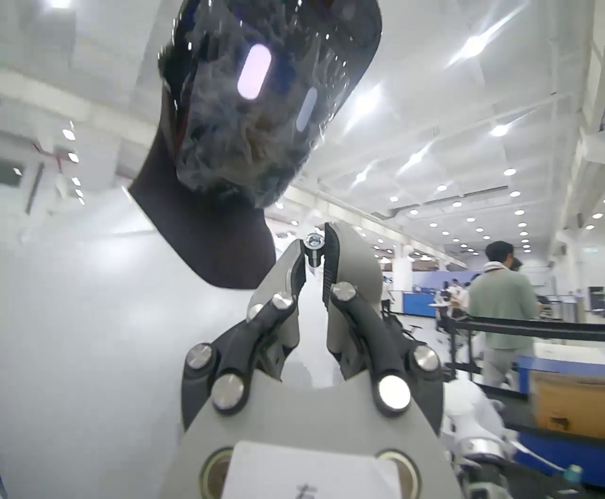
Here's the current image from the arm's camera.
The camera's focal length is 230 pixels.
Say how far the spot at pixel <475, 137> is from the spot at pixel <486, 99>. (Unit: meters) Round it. 0.7 metres
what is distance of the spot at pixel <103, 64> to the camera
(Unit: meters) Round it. 2.8 metres
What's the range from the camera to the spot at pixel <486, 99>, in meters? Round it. 3.1 metres
